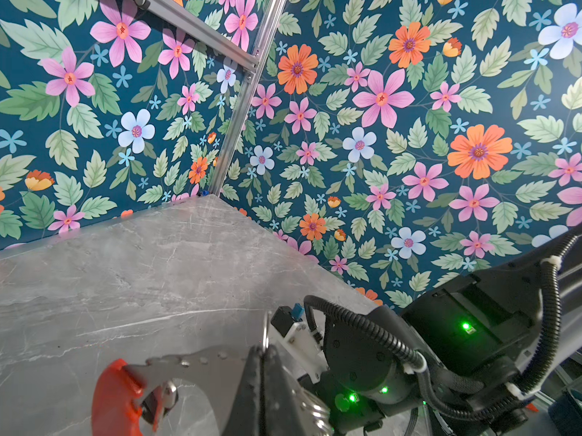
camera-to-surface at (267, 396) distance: 2.6 inches
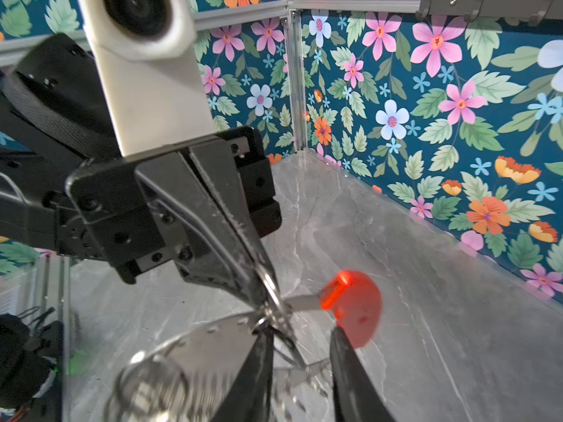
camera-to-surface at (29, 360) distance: 16.0 inches
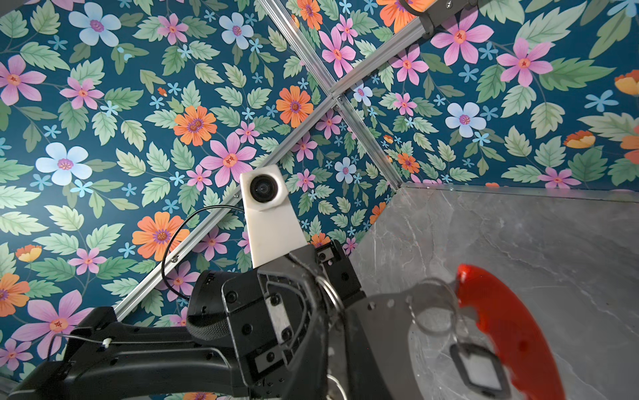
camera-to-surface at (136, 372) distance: 8.8 inches
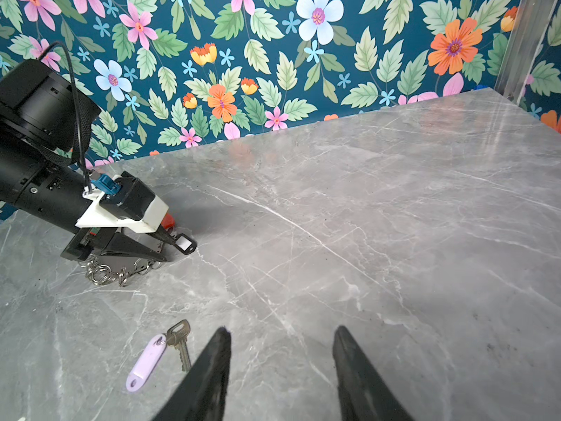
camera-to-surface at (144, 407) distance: 8.5 inches
